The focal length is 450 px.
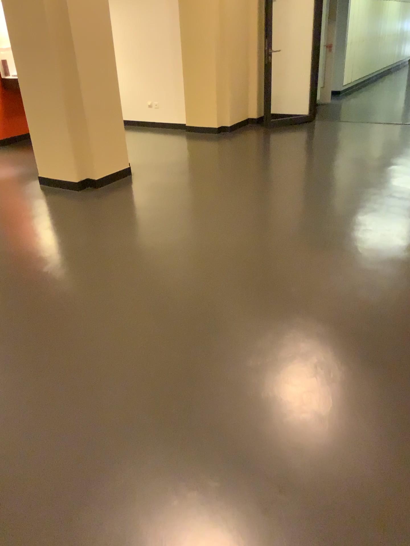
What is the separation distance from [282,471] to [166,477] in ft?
1.34

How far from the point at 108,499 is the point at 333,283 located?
177 cm

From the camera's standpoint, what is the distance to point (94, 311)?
2594 mm

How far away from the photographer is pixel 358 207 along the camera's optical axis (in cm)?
383

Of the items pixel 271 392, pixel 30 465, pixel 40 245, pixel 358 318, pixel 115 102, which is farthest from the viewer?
pixel 115 102

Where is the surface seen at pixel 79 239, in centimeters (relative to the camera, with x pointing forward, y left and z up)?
(352, 98, 22)

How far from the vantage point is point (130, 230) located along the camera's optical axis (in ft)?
11.9

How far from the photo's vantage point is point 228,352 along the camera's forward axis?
7.23 ft

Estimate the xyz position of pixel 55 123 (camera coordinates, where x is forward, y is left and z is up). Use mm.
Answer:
(4387, 1450, 1401)

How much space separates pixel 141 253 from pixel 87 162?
1755mm

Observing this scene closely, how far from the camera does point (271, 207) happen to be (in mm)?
3928

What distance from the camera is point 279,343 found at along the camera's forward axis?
224 cm

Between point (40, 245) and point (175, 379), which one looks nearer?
point (175, 379)

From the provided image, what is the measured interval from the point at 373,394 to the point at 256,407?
1.65 feet

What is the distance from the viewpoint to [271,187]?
4387 mm

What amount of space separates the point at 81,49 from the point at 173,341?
3.12m

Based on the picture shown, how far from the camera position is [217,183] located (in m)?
4.58

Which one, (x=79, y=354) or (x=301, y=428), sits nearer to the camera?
(x=301, y=428)

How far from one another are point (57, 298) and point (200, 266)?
93 cm

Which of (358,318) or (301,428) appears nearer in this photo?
(301,428)

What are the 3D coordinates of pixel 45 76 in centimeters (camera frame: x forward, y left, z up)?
(416, 147, 176)

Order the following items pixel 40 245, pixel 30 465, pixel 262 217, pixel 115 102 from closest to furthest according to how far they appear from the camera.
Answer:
1. pixel 30 465
2. pixel 40 245
3. pixel 262 217
4. pixel 115 102

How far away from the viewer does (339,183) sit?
440 centimetres
